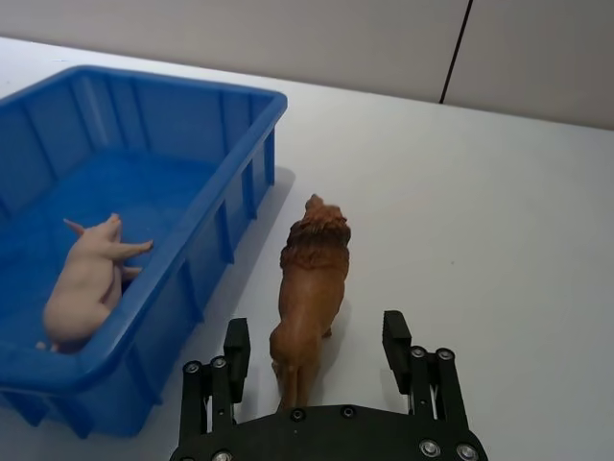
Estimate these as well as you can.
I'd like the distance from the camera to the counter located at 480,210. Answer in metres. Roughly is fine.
0.31 m.
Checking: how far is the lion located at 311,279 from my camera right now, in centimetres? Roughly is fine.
17 cm.
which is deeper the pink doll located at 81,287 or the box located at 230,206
The box.
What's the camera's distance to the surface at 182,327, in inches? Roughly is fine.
8 in.
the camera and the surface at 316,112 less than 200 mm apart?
No.
